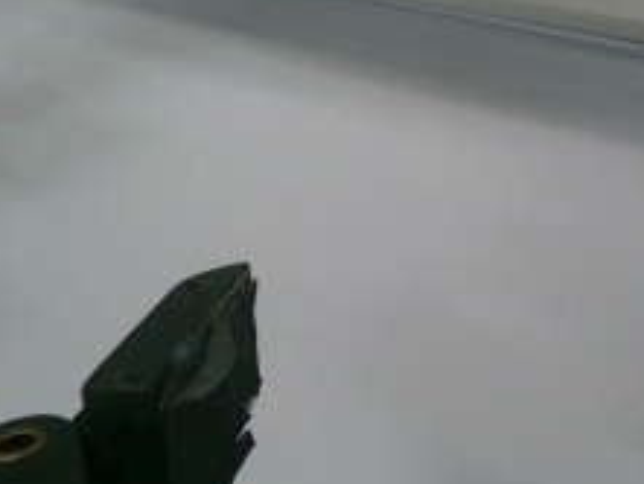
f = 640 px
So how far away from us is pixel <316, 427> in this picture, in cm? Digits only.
20.1
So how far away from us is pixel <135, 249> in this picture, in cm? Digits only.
28.3
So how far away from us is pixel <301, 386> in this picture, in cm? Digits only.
21.2
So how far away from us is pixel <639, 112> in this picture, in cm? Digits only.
22.5
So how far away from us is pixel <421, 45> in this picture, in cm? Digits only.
29.4
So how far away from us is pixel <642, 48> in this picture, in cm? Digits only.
23.7
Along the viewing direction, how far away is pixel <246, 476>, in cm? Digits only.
20.0
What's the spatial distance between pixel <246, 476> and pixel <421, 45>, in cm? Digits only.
20.2
